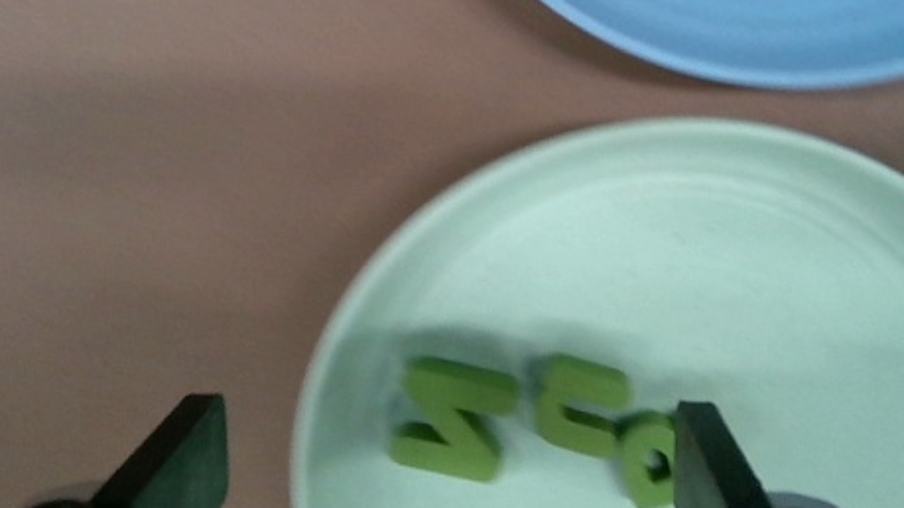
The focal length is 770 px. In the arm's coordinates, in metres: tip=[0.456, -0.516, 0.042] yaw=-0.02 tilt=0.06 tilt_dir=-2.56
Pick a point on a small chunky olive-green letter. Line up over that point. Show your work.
Small chunky olive-green letter: at (457, 445)
Where the gripper would land: (471, 354)
Gap right in the picture ≈ -0.004 m
Gap up in the picture ≈ -0.023 m
Picture right, in the arm's axes = (cos(yaw), sin(yaw)) = (cos(-0.02), sin(-0.02)) = (1.000, -0.020)
Picture up, in the arm's axes = (-sin(yaw), cos(yaw)) = (0.020, 1.000)
Move = gap right · picture right + gap up · picture up = -0.004 · (1.000, -0.020) + (-0.023) · (0.020, 1.000) = (-0.004, -0.023) m
Target = tip + move = (0.456, -0.516) + (-0.004, -0.023) = (0.452, -0.539) m
Distance to move = √((-0.004)² + (-0.023)²) = 0.023 m
Already lined up (within 0.02 m)? 0.023 ≥ 0.02, so no
